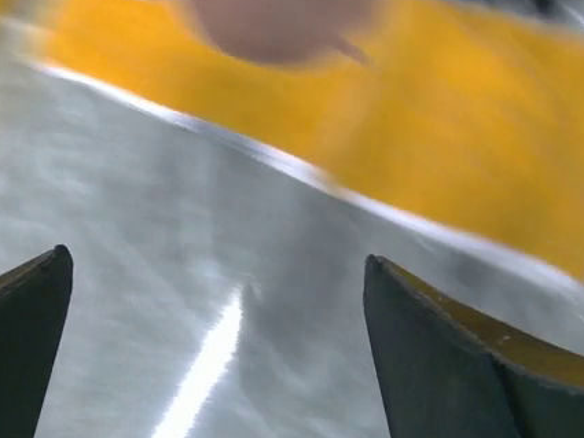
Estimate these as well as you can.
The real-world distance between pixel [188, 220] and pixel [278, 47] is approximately 11.6 cm.
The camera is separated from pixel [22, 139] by 32.5 cm.
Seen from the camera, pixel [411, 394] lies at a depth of 11.3 cm.
